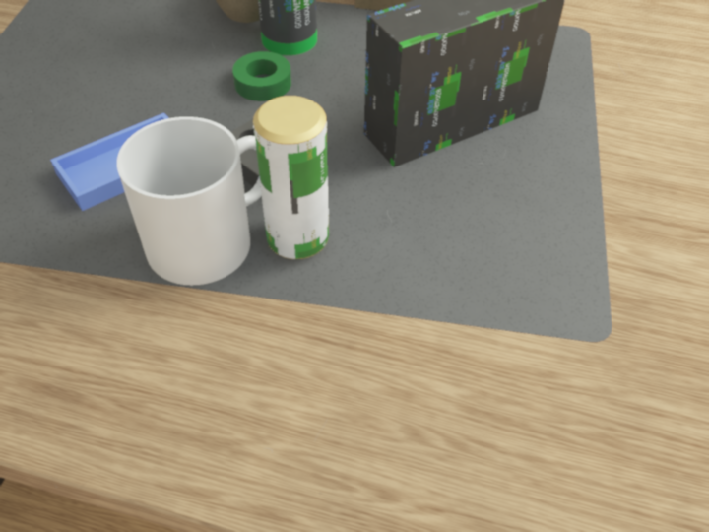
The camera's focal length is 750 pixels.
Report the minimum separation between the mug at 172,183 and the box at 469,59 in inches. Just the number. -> 4.6
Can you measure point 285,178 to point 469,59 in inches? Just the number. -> 8.5
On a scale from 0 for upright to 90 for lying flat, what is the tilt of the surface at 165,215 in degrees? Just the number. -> 1
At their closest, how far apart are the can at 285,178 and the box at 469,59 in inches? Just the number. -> 3.8
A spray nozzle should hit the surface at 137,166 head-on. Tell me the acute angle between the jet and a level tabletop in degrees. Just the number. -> 1
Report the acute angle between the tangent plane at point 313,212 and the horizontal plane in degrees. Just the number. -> 90
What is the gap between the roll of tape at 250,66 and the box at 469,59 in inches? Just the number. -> 4.0
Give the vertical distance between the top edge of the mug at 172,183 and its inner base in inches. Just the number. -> 3.7
